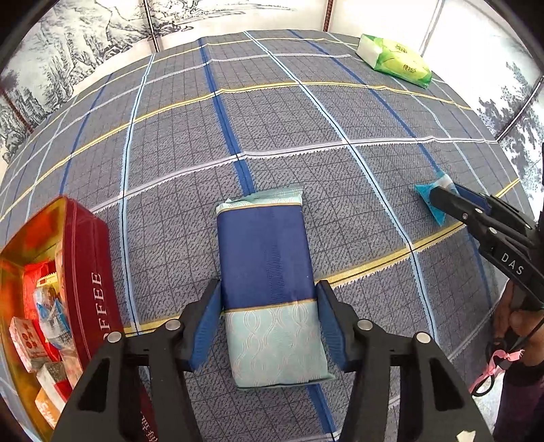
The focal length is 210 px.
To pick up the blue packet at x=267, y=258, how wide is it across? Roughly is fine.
5 centimetres
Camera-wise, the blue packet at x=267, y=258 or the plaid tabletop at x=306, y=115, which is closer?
The blue packet
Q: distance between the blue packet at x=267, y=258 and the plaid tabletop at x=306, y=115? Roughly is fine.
15 centimetres
